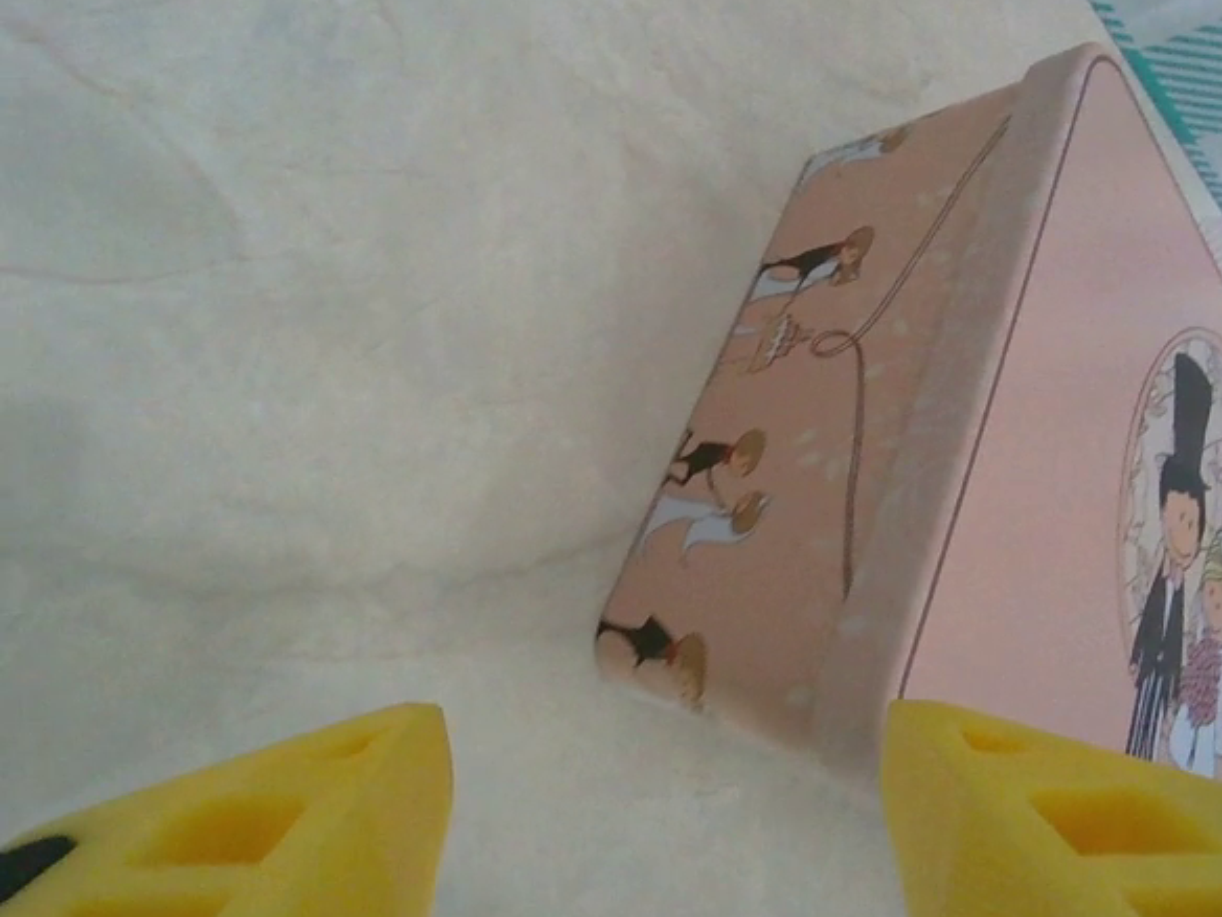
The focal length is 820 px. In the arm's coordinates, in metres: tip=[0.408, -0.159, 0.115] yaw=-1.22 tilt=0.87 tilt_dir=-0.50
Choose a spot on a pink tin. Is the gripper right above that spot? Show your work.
Pink tin: at (1007, 534)
Going straight down, the gripper lands at: (352, 641)
Gap right in the image: about 0.090 m
Gap up in the image: about 0.020 m
Image right, in the arm's axes = (cos(yaw), sin(yaw)) = (cos(-1.22), sin(-1.22)) = (0.344, -0.939)
Image up, in the arm's axes = (-sin(yaw), cos(yaw)) = (0.939, 0.344)
Move = gap right * image right + gap up * image up = 0.090 * (0.344, -0.939) + 0.020 * (0.939, 0.344) = (0.050, -0.078) m
Goal = tip + move = (0.408, -0.159) + (0.050, -0.078) = (0.458, -0.237) m
Length of the move = sqrt(0.050^2 + (-0.078)^2) = 0.093 m
Lined up (within 0.02 m)? 0.093 >= 0.02, so no
